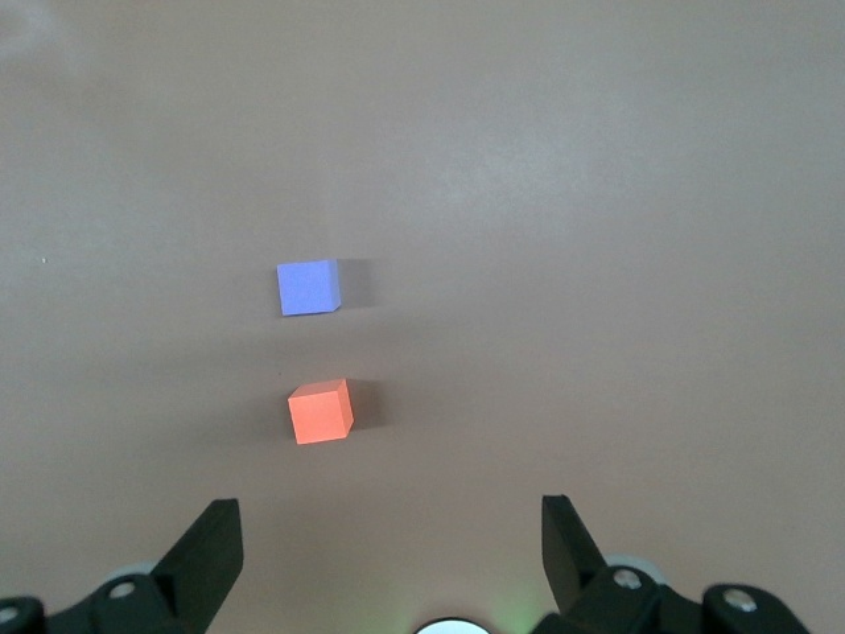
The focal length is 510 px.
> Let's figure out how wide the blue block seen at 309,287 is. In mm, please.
68
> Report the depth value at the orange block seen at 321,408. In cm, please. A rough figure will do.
62
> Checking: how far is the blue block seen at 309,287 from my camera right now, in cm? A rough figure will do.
60
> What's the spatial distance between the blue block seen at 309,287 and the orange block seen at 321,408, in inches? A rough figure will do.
6
